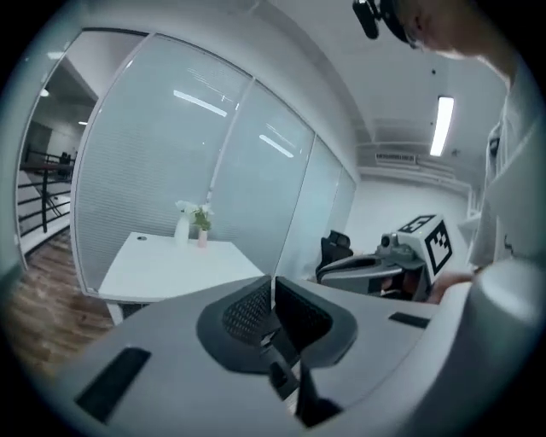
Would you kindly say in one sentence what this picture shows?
It is a wide-angle view from a gripper camera in an office-like room, with a person and a marked device to the right.

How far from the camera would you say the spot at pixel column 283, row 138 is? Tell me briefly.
Looks like 123.9 centimeters.

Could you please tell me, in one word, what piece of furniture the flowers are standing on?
Table

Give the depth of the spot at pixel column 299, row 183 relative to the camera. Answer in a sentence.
The spot at pixel column 299, row 183 sits about 153.7 centimeters away.

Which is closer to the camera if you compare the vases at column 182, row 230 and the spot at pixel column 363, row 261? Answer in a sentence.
The closer one is the spot at pixel column 363, row 261.

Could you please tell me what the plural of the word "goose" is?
Geese

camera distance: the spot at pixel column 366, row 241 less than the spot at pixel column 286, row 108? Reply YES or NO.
NO

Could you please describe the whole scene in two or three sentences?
A black gripper extends over a grey surface in a bright indoor space with frosted glass partitions. A white table holding flowers in vases stands near the partitions. On the right, part of a person can be seen near a device with black-and-white square markers.

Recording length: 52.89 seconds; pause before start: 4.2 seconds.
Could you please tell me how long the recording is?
52.89 seconds

